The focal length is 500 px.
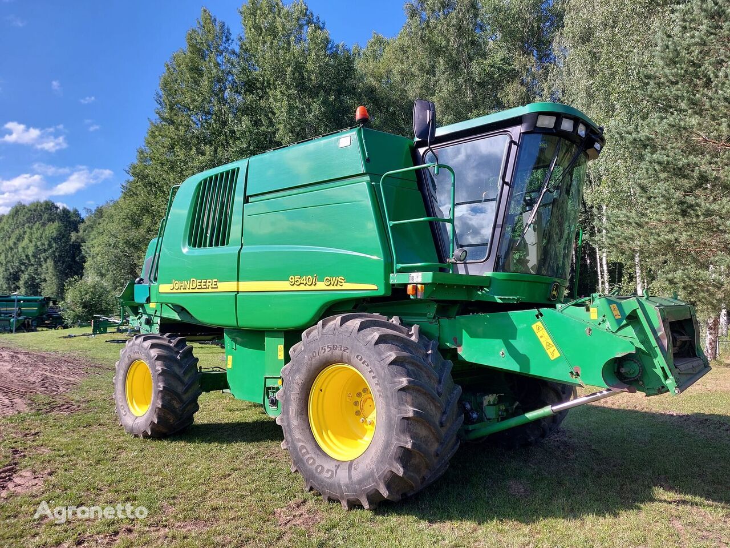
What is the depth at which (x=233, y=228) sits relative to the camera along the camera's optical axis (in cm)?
568

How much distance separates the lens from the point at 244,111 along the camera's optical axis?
956 inches

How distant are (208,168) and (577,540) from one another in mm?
23116

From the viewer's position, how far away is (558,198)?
4.87m

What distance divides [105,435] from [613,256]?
13.2m

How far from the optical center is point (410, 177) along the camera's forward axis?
4.91m

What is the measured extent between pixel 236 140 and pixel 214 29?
6.34m

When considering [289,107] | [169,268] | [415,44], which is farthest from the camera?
[415,44]

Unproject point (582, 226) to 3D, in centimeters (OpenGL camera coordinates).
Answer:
(256, 56, -586)

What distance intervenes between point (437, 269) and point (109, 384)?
8.33 m

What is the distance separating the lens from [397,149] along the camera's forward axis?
4.93m

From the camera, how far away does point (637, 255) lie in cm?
1351

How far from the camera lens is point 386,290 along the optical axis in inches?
165

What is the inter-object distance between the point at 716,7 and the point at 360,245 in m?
12.1

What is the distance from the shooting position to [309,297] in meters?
4.73

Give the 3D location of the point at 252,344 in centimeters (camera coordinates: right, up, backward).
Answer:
(-130, -81, -574)

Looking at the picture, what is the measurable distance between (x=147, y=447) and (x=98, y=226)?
69.1 meters

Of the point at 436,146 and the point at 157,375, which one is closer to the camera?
the point at 436,146

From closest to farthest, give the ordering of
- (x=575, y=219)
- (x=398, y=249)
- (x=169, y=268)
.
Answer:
(x=398, y=249)
(x=575, y=219)
(x=169, y=268)

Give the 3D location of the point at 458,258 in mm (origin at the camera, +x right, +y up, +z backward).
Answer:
(847, 137, -4508)

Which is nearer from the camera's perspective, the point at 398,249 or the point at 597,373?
the point at 597,373

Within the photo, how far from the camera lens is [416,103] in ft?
14.5

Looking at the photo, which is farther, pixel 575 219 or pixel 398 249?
pixel 575 219
